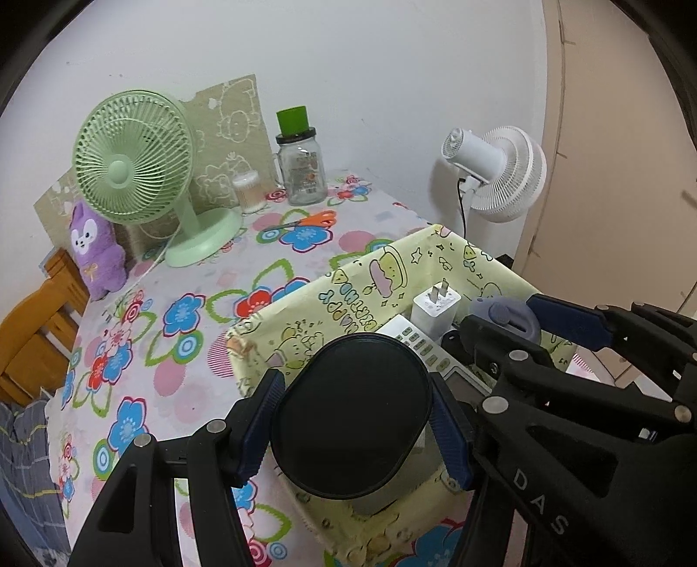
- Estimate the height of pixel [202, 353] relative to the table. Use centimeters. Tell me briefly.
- Relative to the table, the height of pixel [202, 353] is 0.0 centimetres.
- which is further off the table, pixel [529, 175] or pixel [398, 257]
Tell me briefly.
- Of pixel [529, 175] and pixel [398, 257], pixel [398, 257] is higher.
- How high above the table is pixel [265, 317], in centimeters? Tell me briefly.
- Pixel [265, 317] is 9.6 centimetres above the table.
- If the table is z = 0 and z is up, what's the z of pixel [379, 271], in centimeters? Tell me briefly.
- Pixel [379, 271] is 8.4 centimetres above the table.
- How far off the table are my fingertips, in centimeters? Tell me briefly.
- The tool tip's height over the table is 10.1 centimetres.
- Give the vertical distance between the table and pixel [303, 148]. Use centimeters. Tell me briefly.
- Pixel [303, 148] is 11.0 centimetres above the table.
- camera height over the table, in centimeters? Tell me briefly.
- The camera is 22.1 centimetres above the table.
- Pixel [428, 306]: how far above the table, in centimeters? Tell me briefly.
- Measured up from the table, pixel [428, 306] is at 5.3 centimetres.
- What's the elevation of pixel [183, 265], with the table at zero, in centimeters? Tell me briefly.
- Relative to the table, the height of pixel [183, 265] is 0.0 centimetres.
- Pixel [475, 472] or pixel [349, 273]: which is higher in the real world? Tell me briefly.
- Of pixel [475, 472] and pixel [349, 273], pixel [475, 472] is higher.
